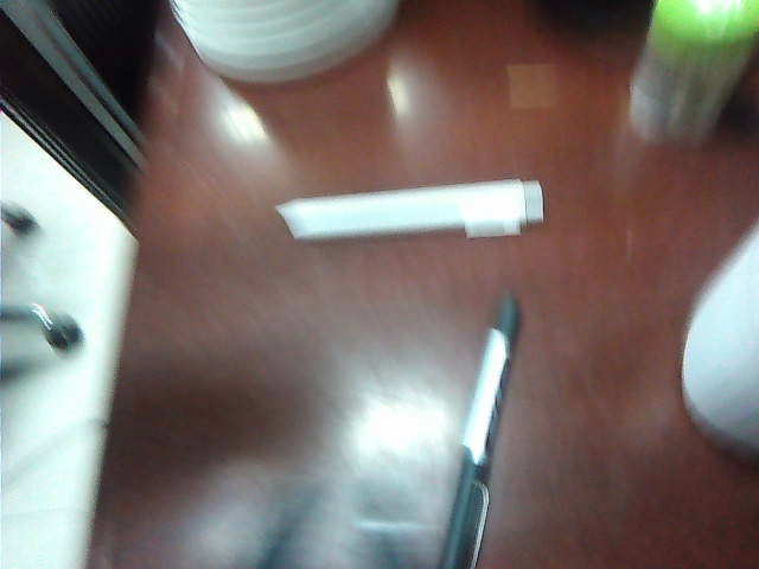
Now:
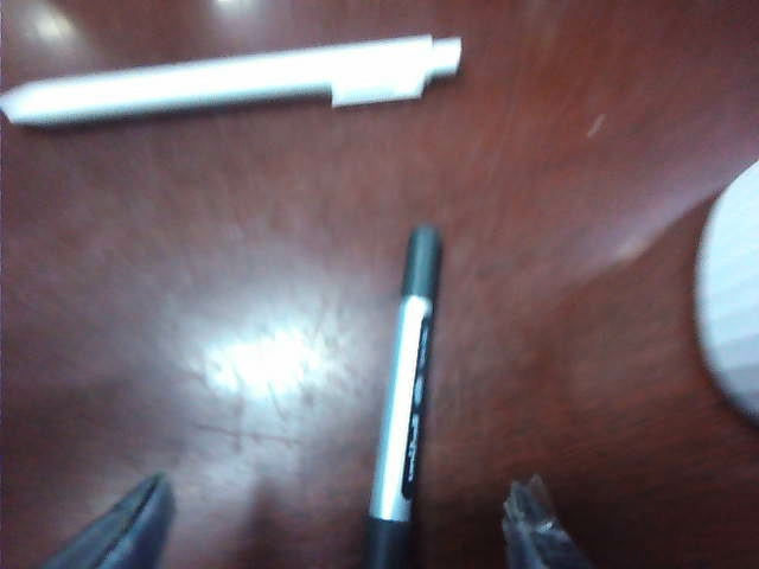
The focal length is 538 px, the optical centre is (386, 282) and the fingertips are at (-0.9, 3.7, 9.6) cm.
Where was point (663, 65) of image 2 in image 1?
[683, 207]
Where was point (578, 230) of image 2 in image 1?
[612, 312]
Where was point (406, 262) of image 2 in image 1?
[497, 310]
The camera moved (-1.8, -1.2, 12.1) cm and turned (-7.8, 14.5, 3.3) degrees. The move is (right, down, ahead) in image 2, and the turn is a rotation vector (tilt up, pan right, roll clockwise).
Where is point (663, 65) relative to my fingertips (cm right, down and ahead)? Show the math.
Match in image 1: (683, 207)
Lens distortion: small
Corrected for the turn = (683, 207) rotated by (7.8, -14.5, -3.3) degrees = (523, 129)
Shift in x = 523 - 663 = -140 px
Pixels from centre = 523 - 386 = 137 px
Depth = (focal length * move right - pixels from centre * move ahead) / shift = (538 * (-1.8) - 137 * 12.1) / (-140) = (-968.4 - 1657.7) / (-140) = -2626.1 / (-140) = 18.8 cm
Right of the camera = (x - centre x) * depth / focal length = (663 - 386) * 18.8 / 538 = 9.7 cm
Down from the camera = (y - centre y) * depth / focal length = (65 - 282) * 18.8 / 538 = -7.6 cm
From the fingertips = (right, down, depth) - fingertips = (9.7, -7.6, 18.8) - (-0.9, 3.7, 9.6) = (10.6, -11.3, 9.2) cm
Between the fingers? no
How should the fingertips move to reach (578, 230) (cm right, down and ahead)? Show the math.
Match in image 1: (612, 312)
Lens distortion: small
Corrected for the turn = (612, 312) rotated by (7.8, -14.5, -3.3) degrees = (464, 230)
Shift in x = 464 - 578 = -114 px
Pixels from centre = 464 - 386 = 78 px
Depth = (focal length * move right - pixels from centre * move ahead) / shift = (538 * (-1.8) - 78 * 12.1) / (-114) = (-968.4 - 943.8) / (-114) = -1912.2 / (-114) = 16.8 cm
Right of the camera = (x - centre x) * depth / focal length = (578 - 386) * 16.8 / 538 = 6.0 cm
Down from the camera = (y - centre y) * depth / focal length = (230 - 282) * 16.8 / 538 = -1.6 cm
From the fingertips = (right, down, depth) - fingertips = (6.0, -1.6, 16.8) - (-0.9, 3.7, 9.6) = (6.9, -5.3, 7.2) cm
Between the fingers? no
